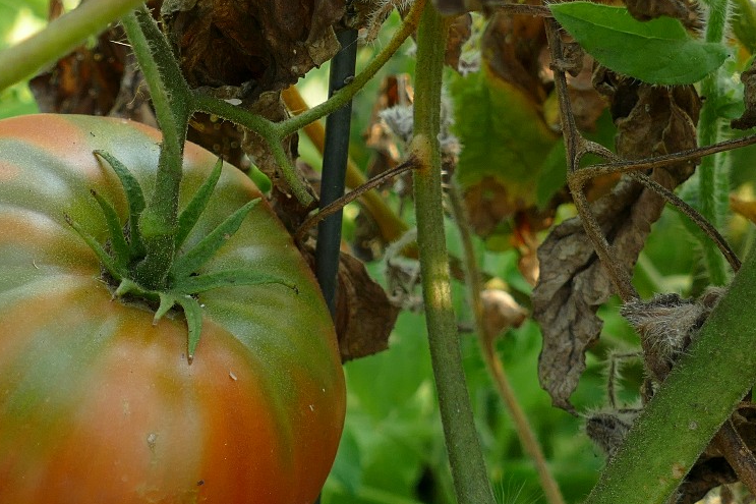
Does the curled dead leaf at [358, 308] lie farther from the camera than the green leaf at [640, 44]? Yes
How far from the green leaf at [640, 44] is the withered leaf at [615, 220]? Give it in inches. 2.6 in
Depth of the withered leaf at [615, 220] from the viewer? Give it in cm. 35.1 cm
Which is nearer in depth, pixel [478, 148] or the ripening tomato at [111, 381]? The ripening tomato at [111, 381]
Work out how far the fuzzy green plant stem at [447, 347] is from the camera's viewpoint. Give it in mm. 331 mm
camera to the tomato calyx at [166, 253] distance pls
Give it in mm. 309 mm
